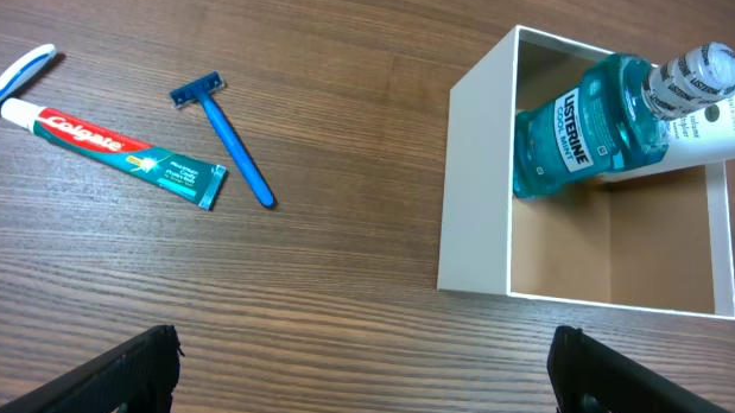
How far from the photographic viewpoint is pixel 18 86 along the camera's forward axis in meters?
0.270

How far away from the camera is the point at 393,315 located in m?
0.312

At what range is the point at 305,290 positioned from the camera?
299 millimetres

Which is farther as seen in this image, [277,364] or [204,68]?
[204,68]

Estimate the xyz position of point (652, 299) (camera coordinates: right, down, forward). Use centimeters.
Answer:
(24.4, 8.0, 32.7)

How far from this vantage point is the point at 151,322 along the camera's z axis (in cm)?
26.9

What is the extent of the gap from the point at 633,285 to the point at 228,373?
1.159 feet

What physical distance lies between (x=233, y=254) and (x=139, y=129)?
0.118m

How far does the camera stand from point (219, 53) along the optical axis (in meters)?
0.315

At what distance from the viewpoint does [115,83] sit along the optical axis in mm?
291

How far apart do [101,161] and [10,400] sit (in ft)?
0.533

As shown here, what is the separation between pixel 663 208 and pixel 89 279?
1.496 feet

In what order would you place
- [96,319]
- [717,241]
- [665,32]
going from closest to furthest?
[96,319]
[717,241]
[665,32]

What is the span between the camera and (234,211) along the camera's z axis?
0.296 m

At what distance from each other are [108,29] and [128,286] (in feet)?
0.654

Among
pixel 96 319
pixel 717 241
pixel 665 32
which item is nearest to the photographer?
pixel 96 319

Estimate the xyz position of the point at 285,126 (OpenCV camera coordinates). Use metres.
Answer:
(-0.067, -0.066, 0.318)

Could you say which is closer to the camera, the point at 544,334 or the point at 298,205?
the point at 298,205

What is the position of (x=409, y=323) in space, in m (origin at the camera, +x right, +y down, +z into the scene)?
(0.034, 0.095, 0.314)

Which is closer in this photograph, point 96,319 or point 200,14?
point 96,319

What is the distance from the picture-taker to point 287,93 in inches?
12.72

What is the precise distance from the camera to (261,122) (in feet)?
1.028

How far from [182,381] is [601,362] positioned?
10.89 inches
